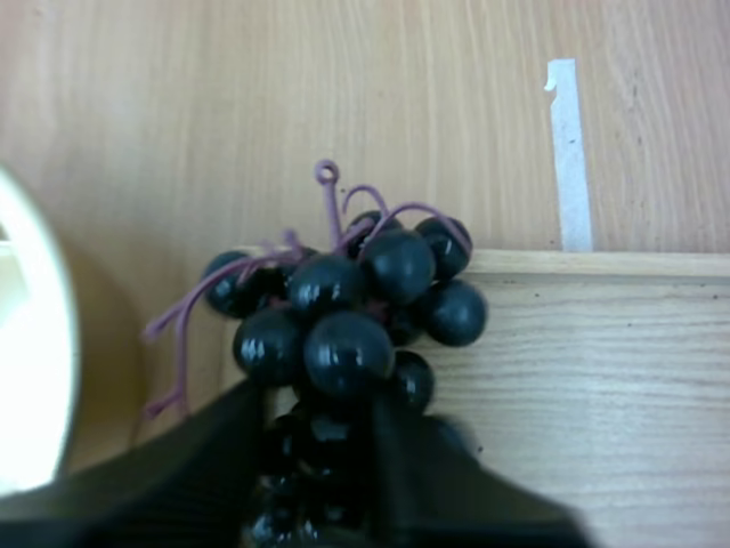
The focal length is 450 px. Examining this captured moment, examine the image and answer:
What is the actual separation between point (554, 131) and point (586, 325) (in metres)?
0.083

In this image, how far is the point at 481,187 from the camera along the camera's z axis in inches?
7.22

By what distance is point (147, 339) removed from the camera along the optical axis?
0.174 metres

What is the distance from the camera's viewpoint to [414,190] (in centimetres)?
18.5

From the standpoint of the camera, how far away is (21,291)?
7.18 inches

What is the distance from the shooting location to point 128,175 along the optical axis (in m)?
0.194

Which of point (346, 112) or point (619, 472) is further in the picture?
point (346, 112)

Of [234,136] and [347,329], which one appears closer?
[347,329]

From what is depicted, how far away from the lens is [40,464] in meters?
0.100

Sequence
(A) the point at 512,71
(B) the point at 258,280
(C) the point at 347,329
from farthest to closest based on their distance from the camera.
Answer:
(A) the point at 512,71, (B) the point at 258,280, (C) the point at 347,329

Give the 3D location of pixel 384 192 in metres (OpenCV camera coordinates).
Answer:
(0.007, -0.035, 0.185)

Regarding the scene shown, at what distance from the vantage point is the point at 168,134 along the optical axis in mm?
197

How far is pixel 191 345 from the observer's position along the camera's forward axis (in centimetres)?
17.7

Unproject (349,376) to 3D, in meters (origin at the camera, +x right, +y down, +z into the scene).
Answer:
(-0.004, 0.022, 0.098)

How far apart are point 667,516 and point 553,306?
0.258 ft

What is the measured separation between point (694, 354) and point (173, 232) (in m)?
0.207
